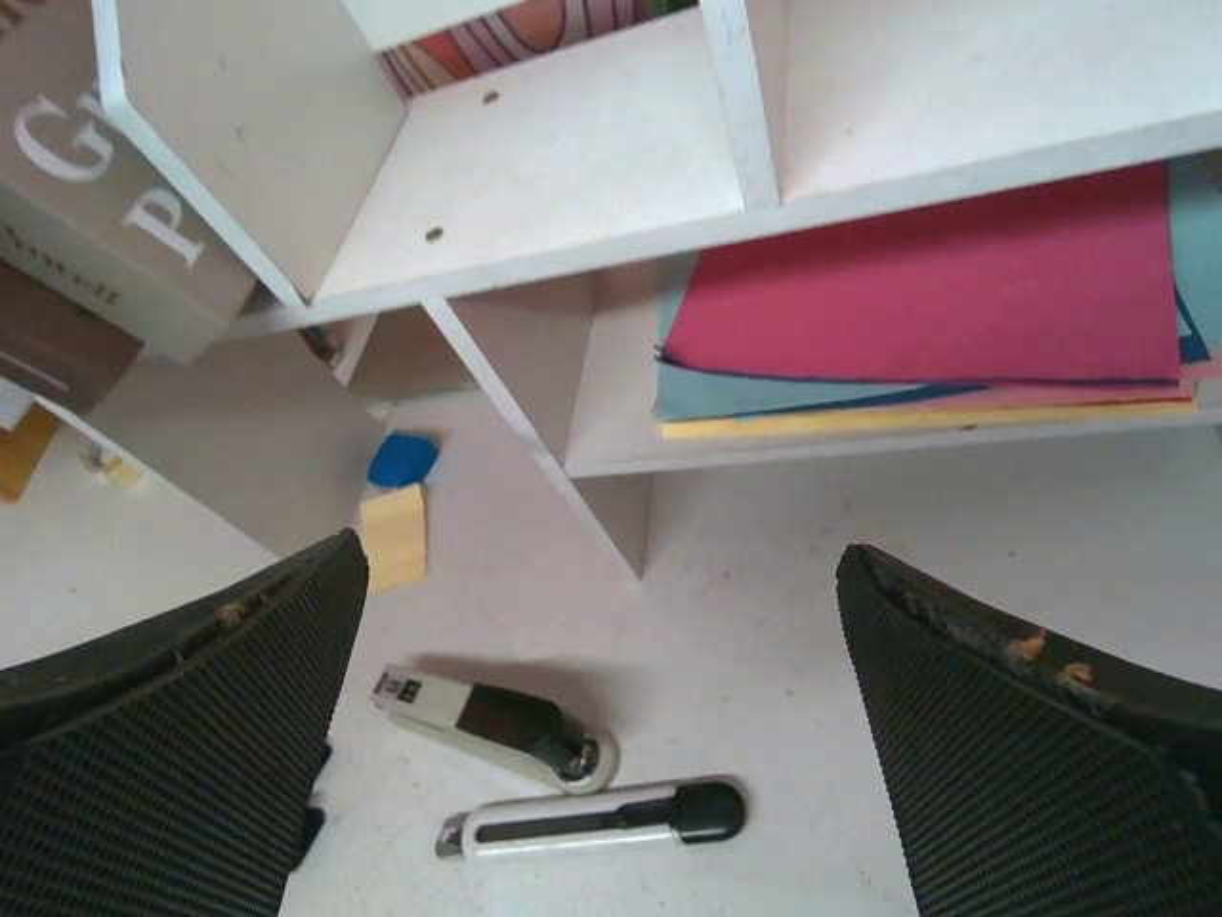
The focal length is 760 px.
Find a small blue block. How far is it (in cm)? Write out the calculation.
Position in the image: (403, 461)
Edge pixels: (371, 461), (436, 461)
Size in the image = 436 - 371 = 65 px
Real size ≈ 5.1 cm
Depth = focal length × real size / size in the image = 760 × 5.1 / 65 = 59.6 cm
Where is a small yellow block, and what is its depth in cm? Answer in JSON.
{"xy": [392, 537], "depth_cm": 55.1}
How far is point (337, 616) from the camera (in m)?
0.134
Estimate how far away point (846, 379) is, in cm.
32.6
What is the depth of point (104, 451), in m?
0.775
